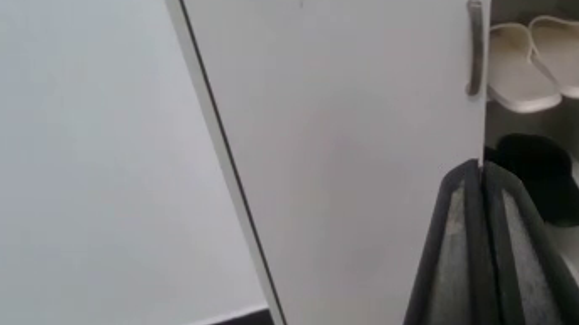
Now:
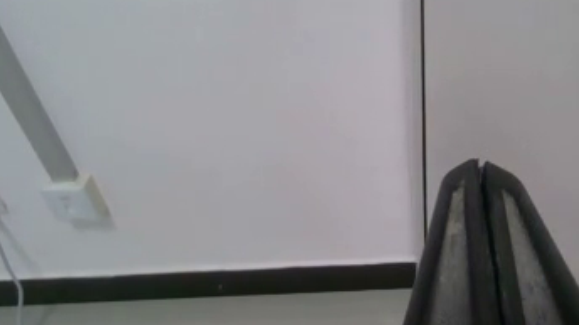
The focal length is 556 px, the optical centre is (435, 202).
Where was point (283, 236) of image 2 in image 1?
[131, 310]
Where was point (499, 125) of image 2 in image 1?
[317, 161]
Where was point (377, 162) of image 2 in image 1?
[219, 210]
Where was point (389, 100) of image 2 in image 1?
[215, 143]
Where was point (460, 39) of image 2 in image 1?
[247, 80]
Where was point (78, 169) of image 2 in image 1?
out of view
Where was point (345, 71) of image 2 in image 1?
[156, 122]
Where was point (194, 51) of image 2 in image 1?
out of view
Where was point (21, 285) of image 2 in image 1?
out of view
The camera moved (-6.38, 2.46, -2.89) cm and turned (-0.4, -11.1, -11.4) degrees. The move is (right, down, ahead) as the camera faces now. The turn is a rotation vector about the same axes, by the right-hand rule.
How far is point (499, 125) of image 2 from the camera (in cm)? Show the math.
Same point in image 1: (317, 161)
Lens distortion: small
Without the rotation = (317, 161) rotated by (0.4, 11.1, 11.4) degrees = (436, 146)
Disparity in x = 436 - 499 = -63 px
Pixels from centre = 436 - 435 = 1 px
Depth = (focal length * move right - pixels from centre * move ahead) / disparity = (556 * (-6.38) - 1 * (-2.89)) / (-63) = (-3547.28 - (-2.89)) / (-63) = -3544.39 / (-63) = 56.3 cm
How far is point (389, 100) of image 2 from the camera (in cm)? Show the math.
Same point in image 1: (215, 143)
Lens distortion: small
Without the rotation = (215, 143) rotated by (0.4, 11.1, 11.4) degrees = (346, 112)
Disparity in x = 346 - 389 = -43 px
Pixels from centre = 346 - 435 = -89 px
Depth = (focal length * move right - pixels from centre * move ahead) / disparity = (556 * (-6.38) - (-89) * (-2.89)) / (-43) = (-3547.28 - 257.21) / (-43) = -3804.49 / (-43) = 88.5 cm
